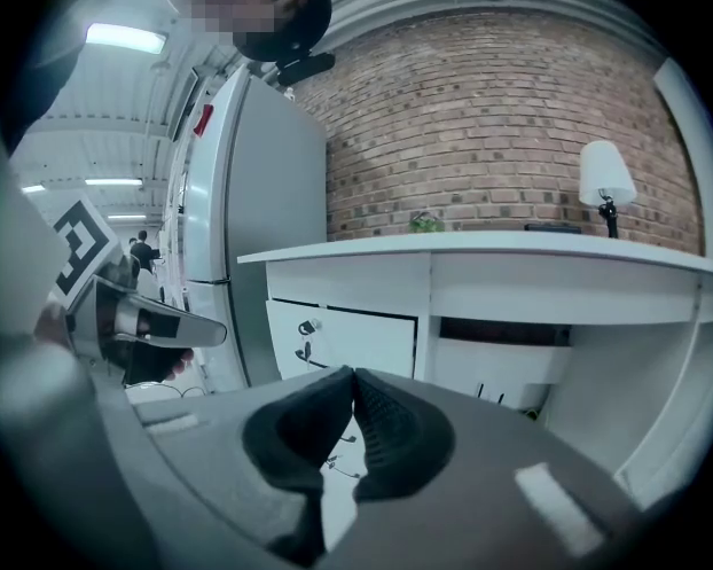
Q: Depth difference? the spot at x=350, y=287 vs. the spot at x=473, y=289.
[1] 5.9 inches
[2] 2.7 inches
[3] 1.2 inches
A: [2] 2.7 inches
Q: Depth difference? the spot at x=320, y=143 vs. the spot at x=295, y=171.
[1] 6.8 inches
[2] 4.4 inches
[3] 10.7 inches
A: [2] 4.4 inches
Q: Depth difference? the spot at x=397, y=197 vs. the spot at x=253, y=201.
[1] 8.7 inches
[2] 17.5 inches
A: [1] 8.7 inches
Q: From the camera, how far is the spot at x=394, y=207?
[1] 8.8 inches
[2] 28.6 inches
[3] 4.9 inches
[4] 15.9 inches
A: [2] 28.6 inches
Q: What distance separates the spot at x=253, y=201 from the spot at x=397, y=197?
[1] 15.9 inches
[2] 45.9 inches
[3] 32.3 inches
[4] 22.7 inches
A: [4] 22.7 inches
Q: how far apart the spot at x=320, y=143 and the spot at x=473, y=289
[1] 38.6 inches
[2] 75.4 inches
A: [1] 38.6 inches
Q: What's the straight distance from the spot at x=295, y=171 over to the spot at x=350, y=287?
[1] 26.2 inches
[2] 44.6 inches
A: [1] 26.2 inches
